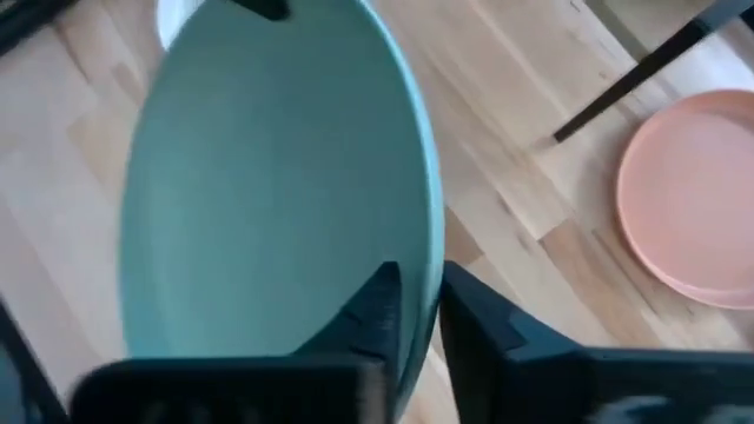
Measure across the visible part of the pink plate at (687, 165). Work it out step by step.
Physical span ≈ 17.5 cm
Opposite edges: (685, 99), (685, 295)
Apparent span = 295 - 99 = 196 px
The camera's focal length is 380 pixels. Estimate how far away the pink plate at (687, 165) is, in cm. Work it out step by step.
Distance from the camera = focal length · physical span / apparent span = 380 · 17.5 / 196 = 33.9 cm
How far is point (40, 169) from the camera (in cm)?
38.2
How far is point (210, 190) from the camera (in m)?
0.181
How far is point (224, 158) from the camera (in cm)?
17.7
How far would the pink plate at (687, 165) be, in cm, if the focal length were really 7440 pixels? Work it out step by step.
Distance from the camera = focal length · physical span / apparent span = 7440 · 17.5 / 196 = 664.3 cm
